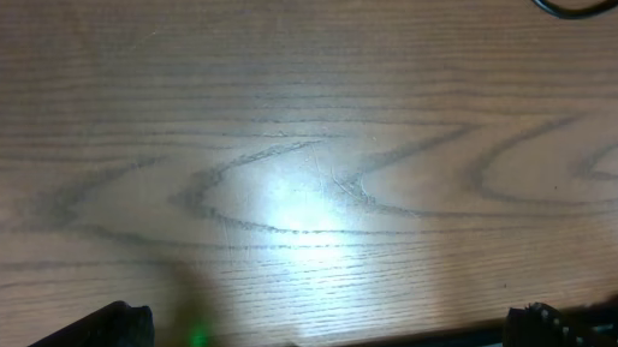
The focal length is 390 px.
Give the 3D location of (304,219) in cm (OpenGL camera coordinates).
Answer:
(-0.3, -3.4, -29.1)

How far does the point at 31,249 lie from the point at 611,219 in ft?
1.51

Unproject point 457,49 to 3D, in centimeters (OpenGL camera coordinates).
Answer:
(9.7, 8.1, -25.3)

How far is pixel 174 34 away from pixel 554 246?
1.126ft

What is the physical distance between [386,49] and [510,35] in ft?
0.28

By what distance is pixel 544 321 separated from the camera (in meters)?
0.08

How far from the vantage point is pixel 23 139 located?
0.25 m

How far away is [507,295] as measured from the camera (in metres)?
0.35

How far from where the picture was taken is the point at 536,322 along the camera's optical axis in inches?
3.35

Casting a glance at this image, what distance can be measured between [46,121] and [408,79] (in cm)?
22.7

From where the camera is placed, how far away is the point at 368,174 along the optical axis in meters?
0.28

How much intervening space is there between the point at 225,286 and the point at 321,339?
0.10 metres

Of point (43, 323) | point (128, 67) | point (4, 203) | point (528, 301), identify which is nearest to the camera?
point (128, 67)

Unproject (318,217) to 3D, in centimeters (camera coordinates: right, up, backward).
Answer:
(0.7, -3.3, -29.2)

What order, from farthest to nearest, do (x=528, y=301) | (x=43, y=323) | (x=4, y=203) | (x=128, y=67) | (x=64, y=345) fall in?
(x=528, y=301) → (x=43, y=323) → (x=4, y=203) → (x=128, y=67) → (x=64, y=345)

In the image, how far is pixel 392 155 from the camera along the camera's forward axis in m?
0.28

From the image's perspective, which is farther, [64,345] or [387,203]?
[387,203]

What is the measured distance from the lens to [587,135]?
0.29 m

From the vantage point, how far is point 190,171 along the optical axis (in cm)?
26.7

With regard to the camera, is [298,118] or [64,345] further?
[298,118]

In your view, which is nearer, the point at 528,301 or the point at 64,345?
the point at 64,345

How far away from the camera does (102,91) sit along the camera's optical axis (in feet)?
0.79

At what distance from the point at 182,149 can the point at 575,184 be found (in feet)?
1.00
